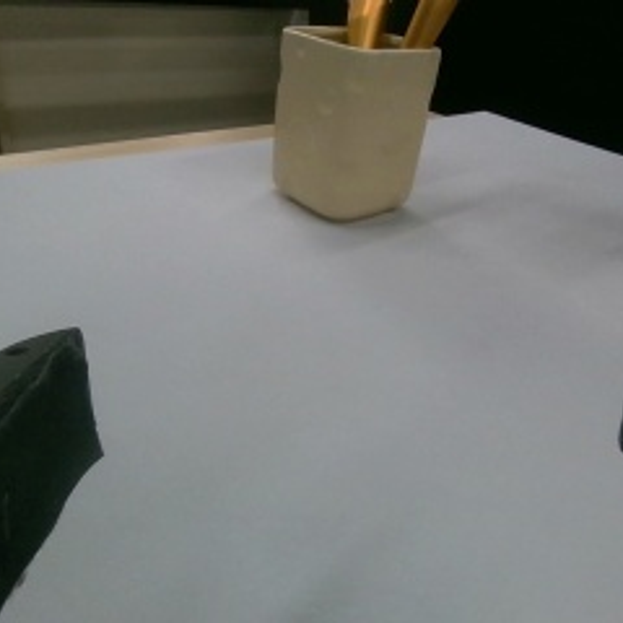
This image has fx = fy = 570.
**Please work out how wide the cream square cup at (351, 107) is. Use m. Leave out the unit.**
0.10

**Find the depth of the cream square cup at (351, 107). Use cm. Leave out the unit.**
33

